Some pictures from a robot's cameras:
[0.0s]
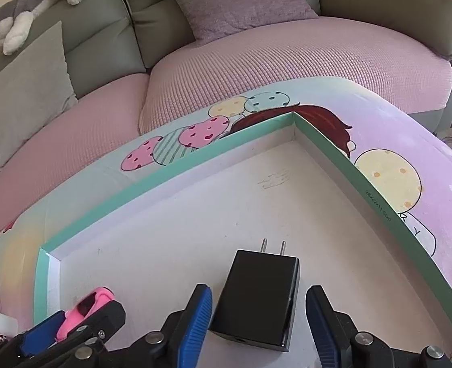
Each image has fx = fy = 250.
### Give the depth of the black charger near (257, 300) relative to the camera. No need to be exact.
About 5 inches.

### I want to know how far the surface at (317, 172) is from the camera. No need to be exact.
Its depth is about 8 inches.

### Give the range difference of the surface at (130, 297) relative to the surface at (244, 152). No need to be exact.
Depth difference is -2 inches.

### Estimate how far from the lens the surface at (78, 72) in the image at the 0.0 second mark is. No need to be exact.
The surface at (78, 72) in the image at the 0.0 second mark sits about 28 inches away.

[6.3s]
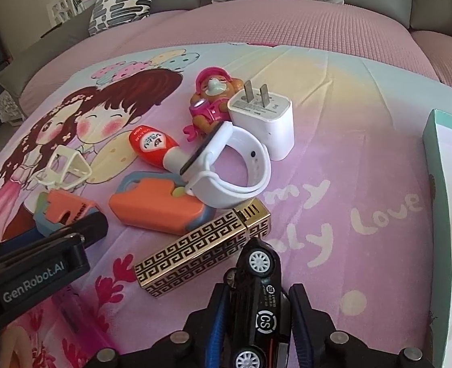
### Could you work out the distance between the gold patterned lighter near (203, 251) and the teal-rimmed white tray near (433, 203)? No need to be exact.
Close to 6 inches.

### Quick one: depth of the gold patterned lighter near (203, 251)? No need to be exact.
Maybe 5 inches.

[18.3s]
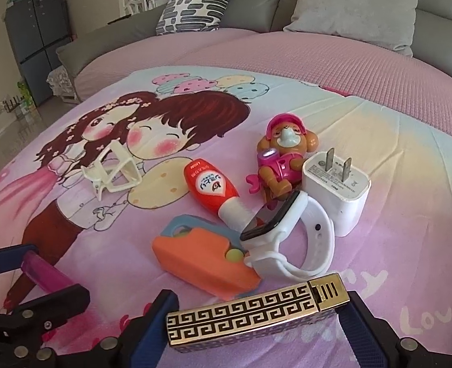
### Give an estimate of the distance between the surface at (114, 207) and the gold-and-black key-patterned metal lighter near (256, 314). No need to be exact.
Just about 6 inches.

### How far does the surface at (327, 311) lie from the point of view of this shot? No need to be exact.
Maybe 4 inches.

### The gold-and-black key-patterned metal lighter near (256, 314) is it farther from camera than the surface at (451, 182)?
No.

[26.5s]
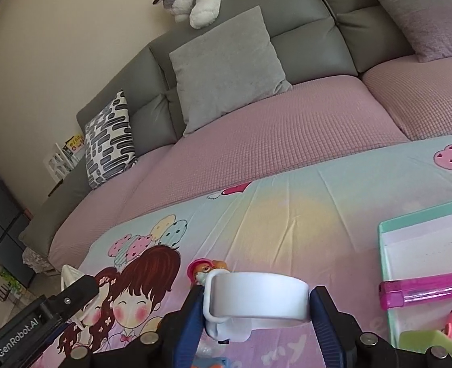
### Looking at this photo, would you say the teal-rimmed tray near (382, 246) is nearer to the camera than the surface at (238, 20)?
Yes.

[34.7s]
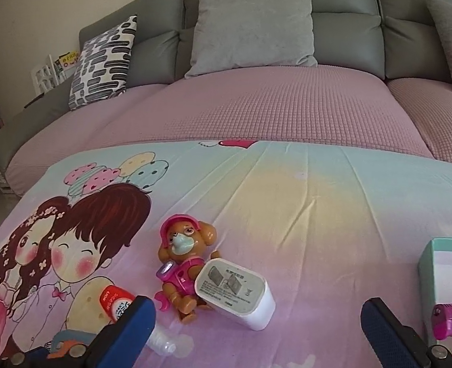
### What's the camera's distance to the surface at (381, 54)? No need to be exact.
Maybe 25 inches.

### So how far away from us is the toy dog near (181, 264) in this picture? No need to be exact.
I'd say 7 inches.

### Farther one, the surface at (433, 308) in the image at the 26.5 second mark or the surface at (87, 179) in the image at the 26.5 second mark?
The surface at (87, 179) in the image at the 26.5 second mark, it's more distant.

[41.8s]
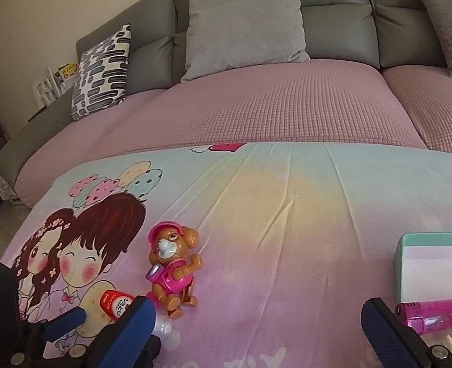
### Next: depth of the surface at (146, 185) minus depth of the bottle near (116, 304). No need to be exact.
It's 6 inches deeper.

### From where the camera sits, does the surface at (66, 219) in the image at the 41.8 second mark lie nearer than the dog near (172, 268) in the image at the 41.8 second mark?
No.

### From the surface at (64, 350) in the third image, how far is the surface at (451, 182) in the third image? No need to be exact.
The distance is about 14 inches.

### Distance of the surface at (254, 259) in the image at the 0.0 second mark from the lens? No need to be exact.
Roughly 5 inches from the viewpoint.

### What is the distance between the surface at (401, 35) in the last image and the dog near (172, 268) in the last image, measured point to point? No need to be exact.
Looks like 35 inches.

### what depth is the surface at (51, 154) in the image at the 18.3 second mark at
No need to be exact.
12 inches.

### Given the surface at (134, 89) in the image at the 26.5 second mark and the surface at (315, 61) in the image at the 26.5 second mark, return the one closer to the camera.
The surface at (315, 61) in the image at the 26.5 second mark sits closer.

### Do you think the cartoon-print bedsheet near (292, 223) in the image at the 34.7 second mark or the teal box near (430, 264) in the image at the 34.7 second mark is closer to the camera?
The teal box is closest.

